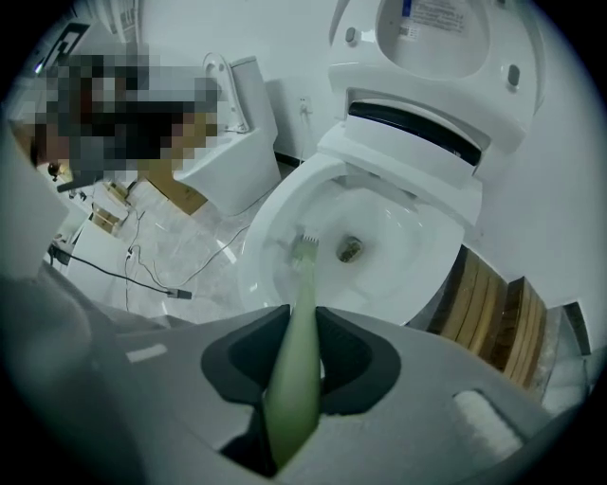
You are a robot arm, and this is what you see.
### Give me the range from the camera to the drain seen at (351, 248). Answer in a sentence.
The estimated depth of the drain seen at (351, 248) from the camera is 48.4 centimetres.

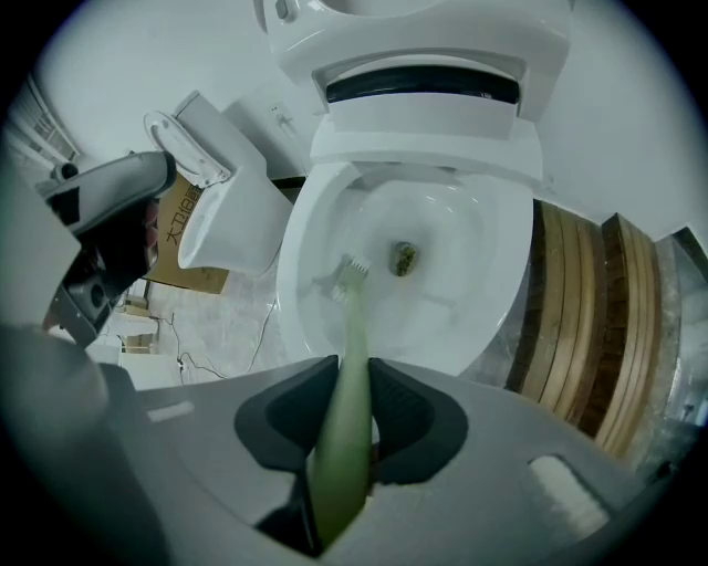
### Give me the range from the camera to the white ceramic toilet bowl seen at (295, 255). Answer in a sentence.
The estimated depth of the white ceramic toilet bowl seen at (295, 255) from the camera is 27.5 centimetres.

